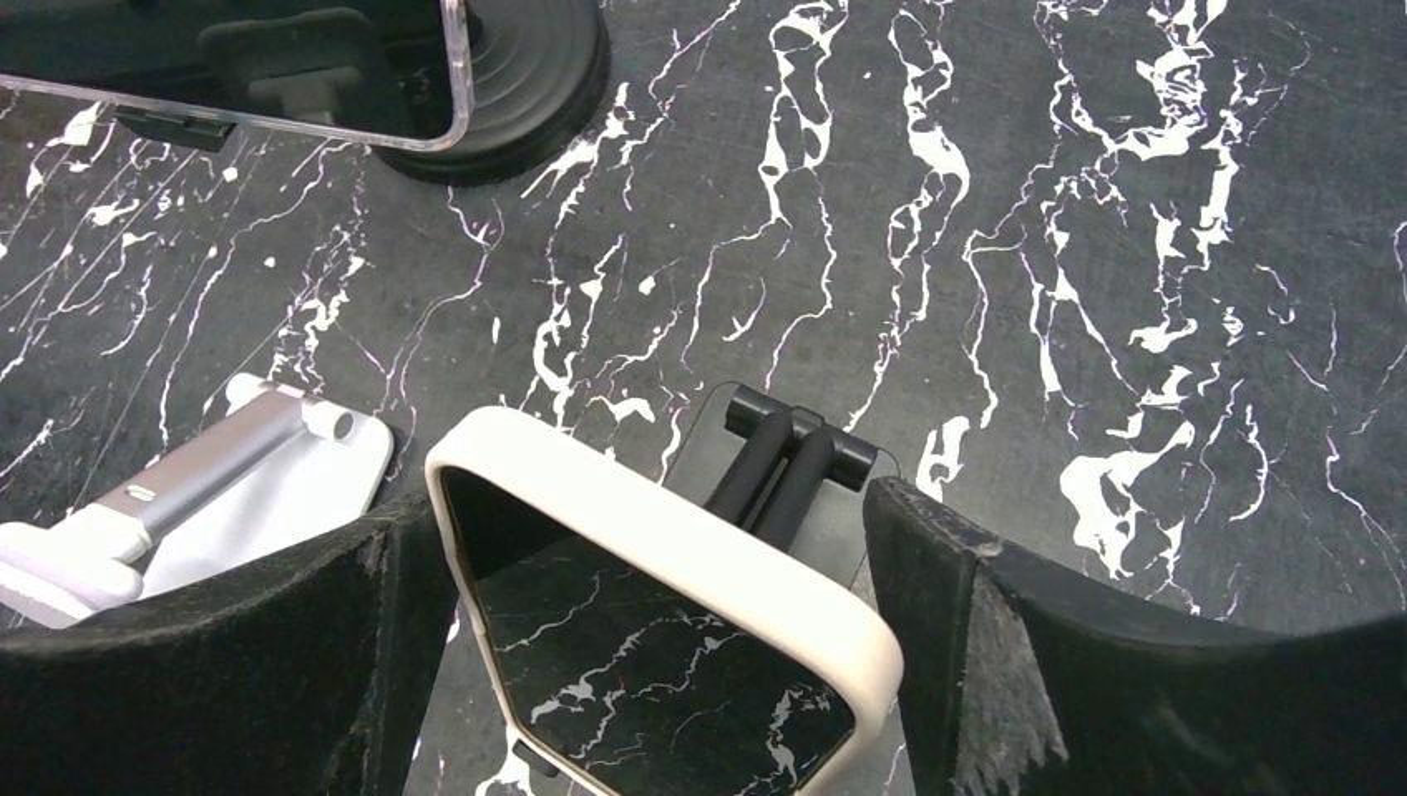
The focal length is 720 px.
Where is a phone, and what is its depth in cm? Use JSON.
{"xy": [661, 597], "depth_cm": 9.5}
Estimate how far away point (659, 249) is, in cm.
27.5
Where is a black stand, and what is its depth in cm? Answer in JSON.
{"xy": [540, 45], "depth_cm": 28.5}
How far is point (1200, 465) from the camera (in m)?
0.237
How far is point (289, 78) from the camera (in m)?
0.176
